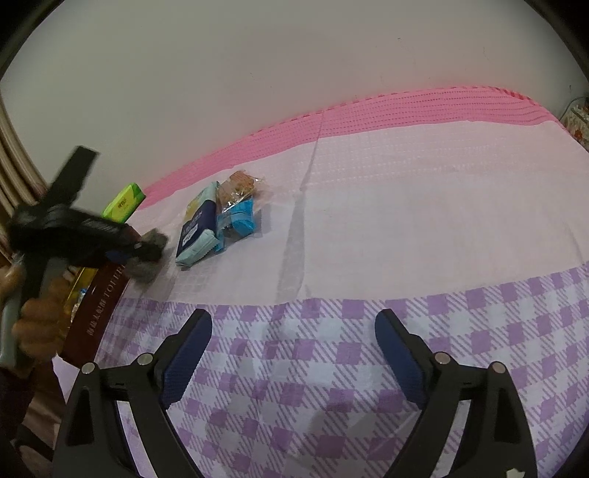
* **camera proximity the cloth seen at (405,220) vs the surface at (261,207):** The cloth seen at (405,220).
* **range to the surface at (368,141):** 10 in.
* **the surface at (233,290)-the surface at (189,355) closer to camera:** The surface at (189,355).
* **direct distance the surface at (261,207)–the cloth seen at (405,220):** 6 in.
* **camera distance difference the surface at (264,172) vs the surface at (171,307):** 4 in.
* **the surface at (320,349) distance to camera:** 5 in.
